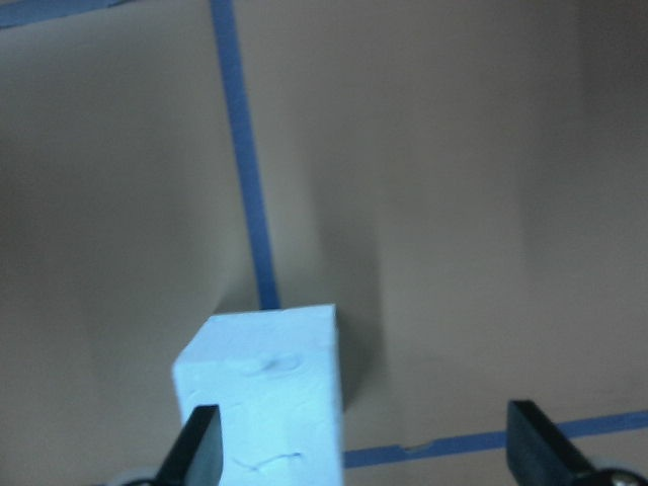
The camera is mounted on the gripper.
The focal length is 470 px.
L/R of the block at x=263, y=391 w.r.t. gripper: Left.
